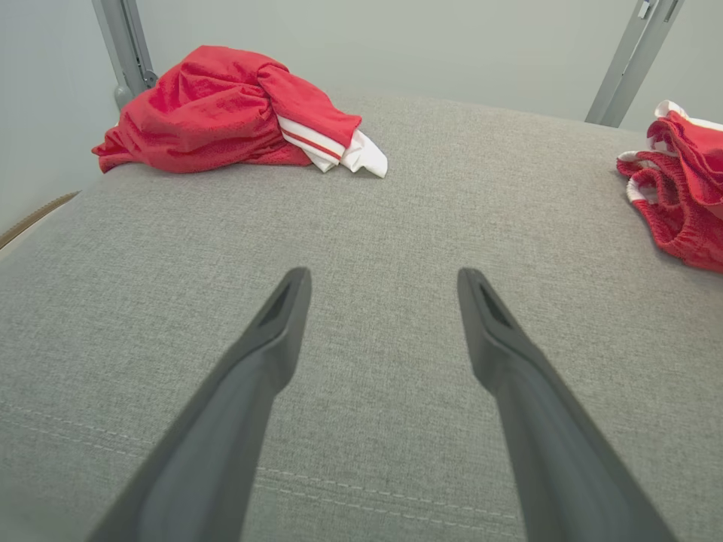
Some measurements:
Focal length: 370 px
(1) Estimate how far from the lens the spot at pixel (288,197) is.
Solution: Estimated at 0.283 m.
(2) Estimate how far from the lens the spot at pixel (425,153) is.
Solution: Estimated at 0.339 m.
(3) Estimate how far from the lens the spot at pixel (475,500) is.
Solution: Estimated at 0.174 m.
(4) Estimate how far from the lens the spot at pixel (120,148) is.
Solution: Estimated at 0.340 m.
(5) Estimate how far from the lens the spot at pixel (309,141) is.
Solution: Estimated at 0.294 m.
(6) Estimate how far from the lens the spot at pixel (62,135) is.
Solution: Estimated at 0.599 m.
